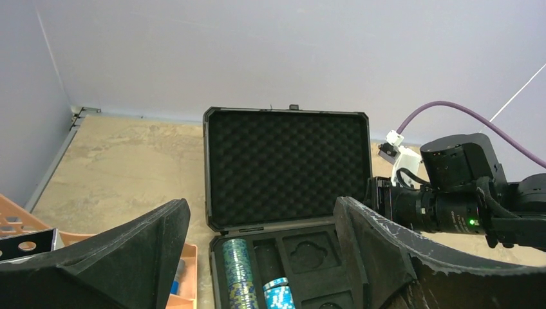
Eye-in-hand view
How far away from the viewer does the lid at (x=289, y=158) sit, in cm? 52.7
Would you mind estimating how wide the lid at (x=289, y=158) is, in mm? 208
